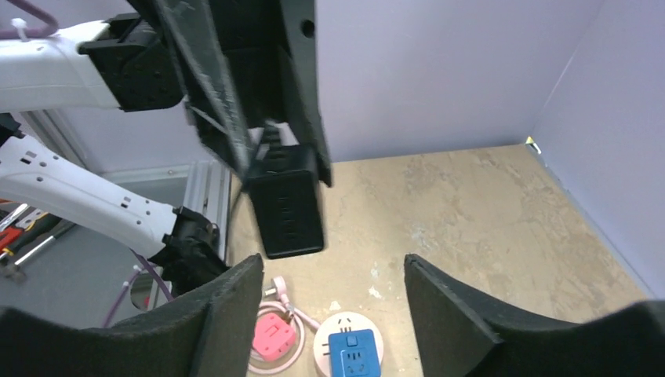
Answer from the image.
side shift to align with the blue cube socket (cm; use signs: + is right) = 2.1
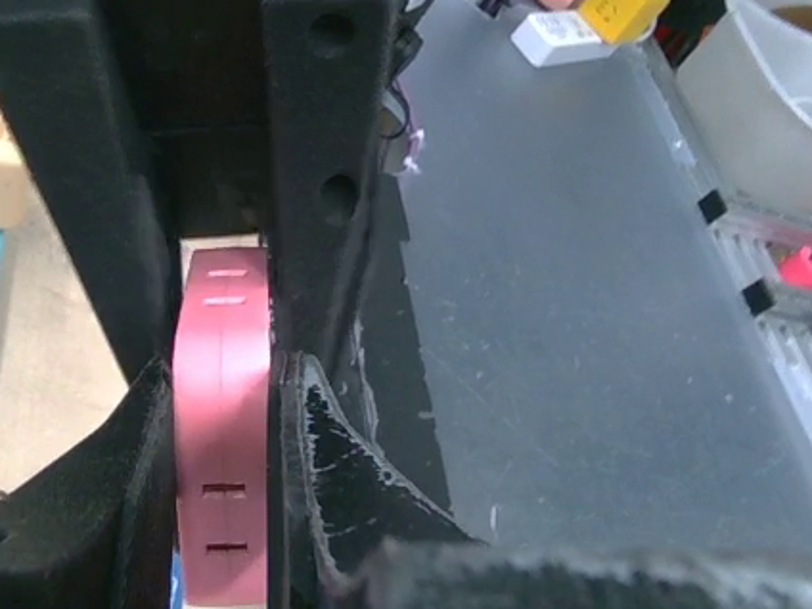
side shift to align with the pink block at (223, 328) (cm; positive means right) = -0.3
